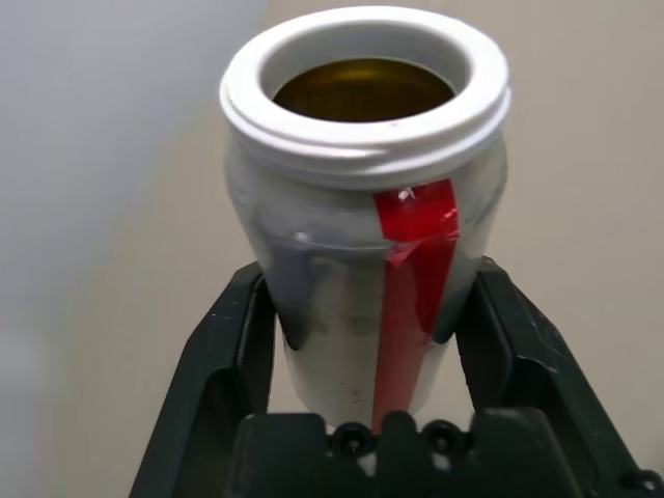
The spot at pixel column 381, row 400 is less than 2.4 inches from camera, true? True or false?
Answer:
false
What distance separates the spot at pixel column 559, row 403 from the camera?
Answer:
3 inches, roughly.
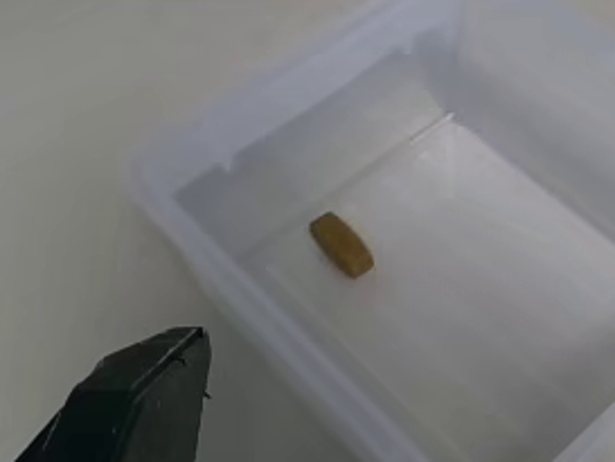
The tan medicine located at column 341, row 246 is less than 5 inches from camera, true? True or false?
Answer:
false
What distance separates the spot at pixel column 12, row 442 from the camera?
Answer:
8 inches, roughly.
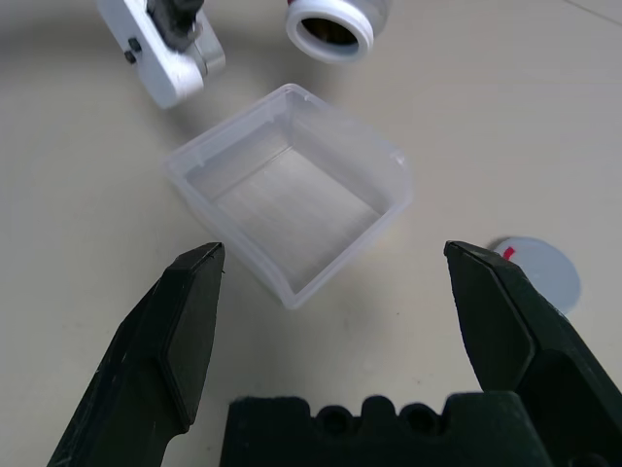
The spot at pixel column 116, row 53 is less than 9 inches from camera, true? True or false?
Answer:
false
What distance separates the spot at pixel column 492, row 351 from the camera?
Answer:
4 inches, roughly.
